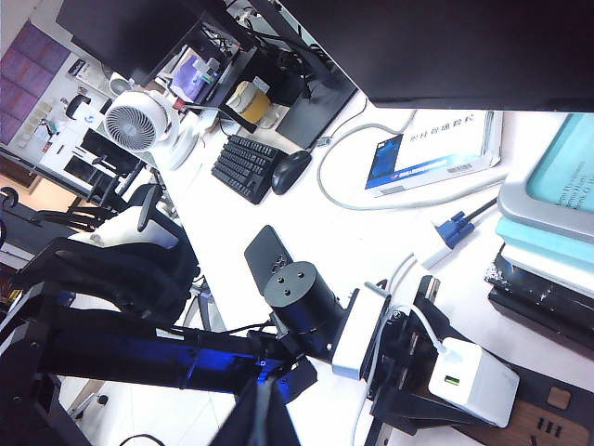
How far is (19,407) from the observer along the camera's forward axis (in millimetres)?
343

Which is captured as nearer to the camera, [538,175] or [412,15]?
[412,15]

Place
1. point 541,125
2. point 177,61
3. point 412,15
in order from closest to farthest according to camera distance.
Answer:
1. point 412,15
2. point 541,125
3. point 177,61

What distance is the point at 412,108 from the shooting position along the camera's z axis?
0.390 metres

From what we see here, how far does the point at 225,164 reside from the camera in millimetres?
1153

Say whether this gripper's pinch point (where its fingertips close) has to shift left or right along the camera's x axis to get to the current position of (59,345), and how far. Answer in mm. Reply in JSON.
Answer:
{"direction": "left", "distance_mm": 195}

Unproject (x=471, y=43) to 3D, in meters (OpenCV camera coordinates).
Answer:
(0.102, -0.108, 0.257)

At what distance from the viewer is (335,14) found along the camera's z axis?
320 mm

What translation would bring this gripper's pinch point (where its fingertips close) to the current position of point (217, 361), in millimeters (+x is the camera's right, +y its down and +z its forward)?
(-73, 99, 316)

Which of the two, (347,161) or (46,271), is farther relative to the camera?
(46,271)

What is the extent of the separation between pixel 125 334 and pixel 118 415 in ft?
8.532

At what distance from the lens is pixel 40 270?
1.657 meters

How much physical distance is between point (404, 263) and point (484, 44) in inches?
13.21

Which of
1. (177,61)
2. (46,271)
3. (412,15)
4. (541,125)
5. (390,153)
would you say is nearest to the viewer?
(412,15)

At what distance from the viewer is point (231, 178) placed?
42.11 inches

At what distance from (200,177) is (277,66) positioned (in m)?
0.456

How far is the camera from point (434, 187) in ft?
1.881

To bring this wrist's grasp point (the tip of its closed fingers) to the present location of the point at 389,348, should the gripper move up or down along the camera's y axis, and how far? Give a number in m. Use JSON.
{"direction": "down", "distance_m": 0.077}

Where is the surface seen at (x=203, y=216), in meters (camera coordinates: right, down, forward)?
(-0.273, -0.013, 1.168)

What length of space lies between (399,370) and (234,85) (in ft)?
3.014

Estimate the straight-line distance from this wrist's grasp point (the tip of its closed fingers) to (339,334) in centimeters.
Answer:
23.2

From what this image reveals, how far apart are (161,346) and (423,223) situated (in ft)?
1.115

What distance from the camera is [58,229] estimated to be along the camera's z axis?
3.072 meters

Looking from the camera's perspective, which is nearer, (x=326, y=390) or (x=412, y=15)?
(x=412, y=15)

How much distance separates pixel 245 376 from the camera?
427 millimetres

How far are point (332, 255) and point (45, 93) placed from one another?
20.069ft

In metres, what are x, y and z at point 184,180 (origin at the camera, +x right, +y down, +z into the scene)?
(-0.417, -0.145, 1.492)
